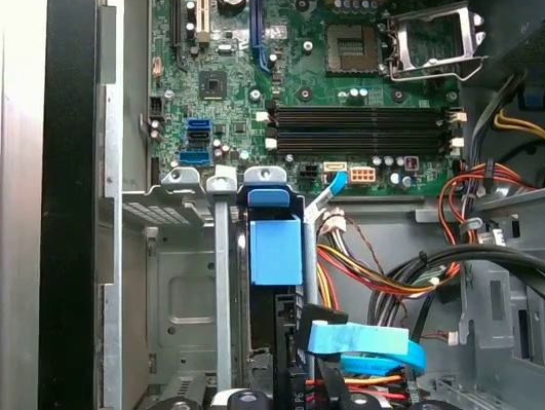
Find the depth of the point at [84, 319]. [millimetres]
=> 140 mm.
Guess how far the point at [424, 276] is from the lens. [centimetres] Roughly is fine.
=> 30 cm.
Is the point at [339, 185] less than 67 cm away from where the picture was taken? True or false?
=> True.
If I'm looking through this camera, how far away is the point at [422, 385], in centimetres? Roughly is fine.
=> 32 cm.
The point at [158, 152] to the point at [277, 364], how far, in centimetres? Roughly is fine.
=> 20 cm.
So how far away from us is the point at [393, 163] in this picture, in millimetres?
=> 321 mm.
